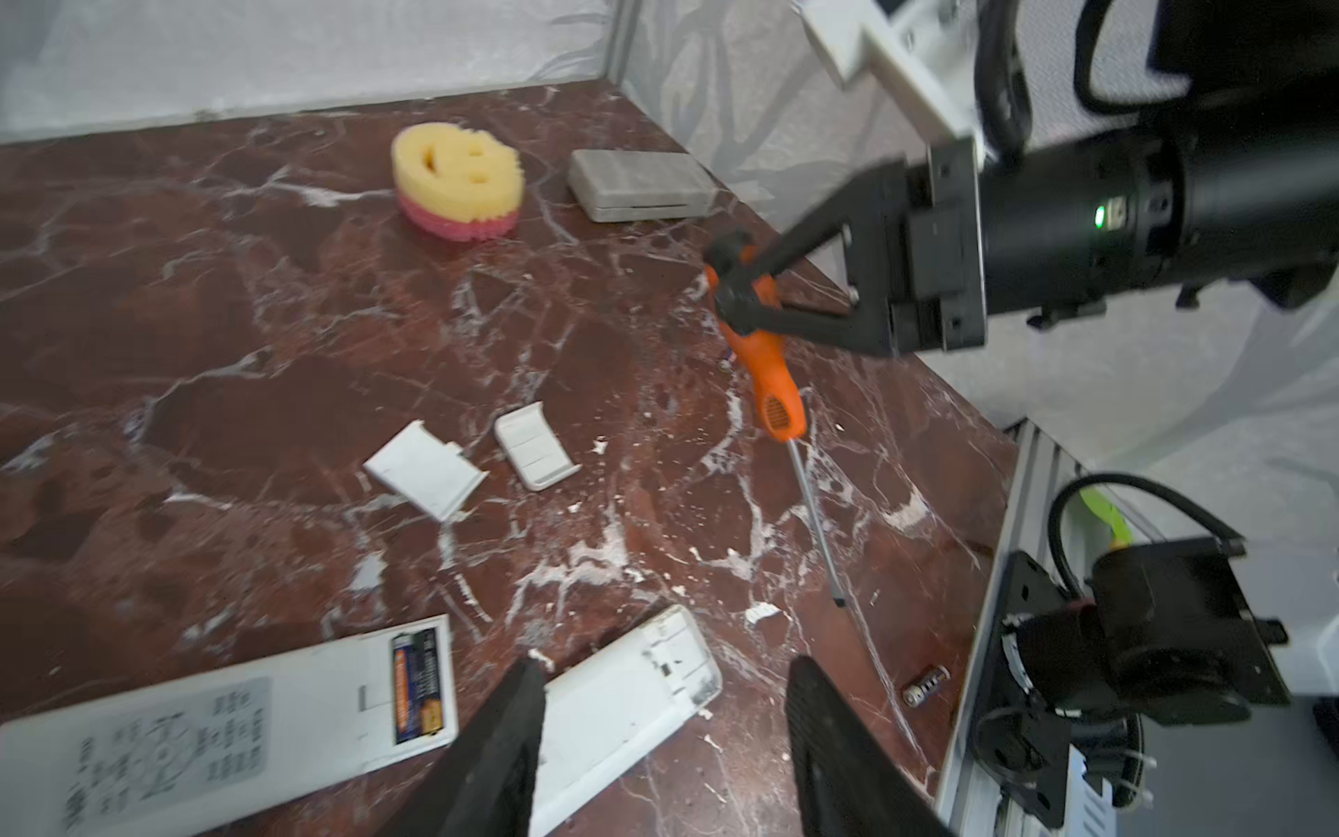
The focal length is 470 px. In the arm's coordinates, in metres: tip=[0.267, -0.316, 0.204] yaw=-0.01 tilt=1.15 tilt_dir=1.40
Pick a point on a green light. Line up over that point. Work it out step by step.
Green light: pixel (1100, 215)
Spot straight below the gripper: (531, 759)
Error right in the picture ≈ 0.128 m
Error up in the picture ≈ 0.125 m
Picture right, in the arm's axes = (cos(yaw), sin(yaw)) = (cos(-0.01), sin(-0.01)) = (1.000, -0.010)
Picture up, in the arm's axes = (-sin(yaw), cos(yaw)) = (0.010, 1.000)
Move = error right × picture right + error up × picture up = 0.128 × (1.000, -0.010) + 0.125 × (0.010, 1.000) = (0.129, 0.124) m
New position = tip + move = (0.267, -0.316) + (0.129, 0.124) = (0.396, -0.192) m
Distance to move = √(0.129² + 0.124²) = 0.179 m
Lined up before the move (within 0.02 m)? 0.179 ≥ 0.02, so no
